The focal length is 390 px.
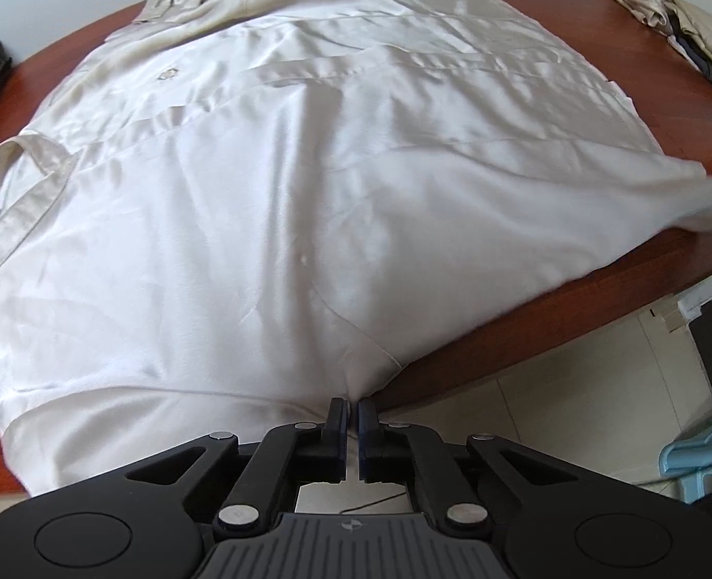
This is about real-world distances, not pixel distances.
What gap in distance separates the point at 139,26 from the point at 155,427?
1.640 ft

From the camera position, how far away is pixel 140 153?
9.94 inches

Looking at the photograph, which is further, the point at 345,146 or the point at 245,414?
the point at 345,146

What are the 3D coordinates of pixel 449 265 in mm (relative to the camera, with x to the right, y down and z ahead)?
(51, -13, 210)

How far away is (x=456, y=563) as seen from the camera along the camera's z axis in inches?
1.86

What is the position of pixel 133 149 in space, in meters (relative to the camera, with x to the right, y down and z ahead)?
(-0.173, -0.113, 0.255)

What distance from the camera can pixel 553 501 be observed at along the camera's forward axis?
0.059m

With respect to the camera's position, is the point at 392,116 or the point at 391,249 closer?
the point at 391,249

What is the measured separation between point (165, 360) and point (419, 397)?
13.0cm

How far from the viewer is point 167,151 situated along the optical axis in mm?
251

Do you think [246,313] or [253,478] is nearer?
[253,478]

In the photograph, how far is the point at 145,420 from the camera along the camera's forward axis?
0.165 m

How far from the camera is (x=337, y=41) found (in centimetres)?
31.6

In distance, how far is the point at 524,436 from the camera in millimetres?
884

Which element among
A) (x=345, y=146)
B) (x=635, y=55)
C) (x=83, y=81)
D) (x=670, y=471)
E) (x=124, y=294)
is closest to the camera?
(x=124, y=294)

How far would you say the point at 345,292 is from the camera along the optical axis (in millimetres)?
200

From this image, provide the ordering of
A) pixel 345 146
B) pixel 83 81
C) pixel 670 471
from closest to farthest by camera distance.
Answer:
1. pixel 345 146
2. pixel 83 81
3. pixel 670 471

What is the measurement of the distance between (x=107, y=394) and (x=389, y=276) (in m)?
0.164

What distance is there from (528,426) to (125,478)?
102.1 cm

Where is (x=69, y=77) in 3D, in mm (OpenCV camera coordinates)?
(-340, -263, 316)

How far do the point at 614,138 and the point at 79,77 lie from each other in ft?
1.840

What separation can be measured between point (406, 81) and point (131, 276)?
0.250 m

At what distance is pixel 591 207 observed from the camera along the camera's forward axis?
226mm
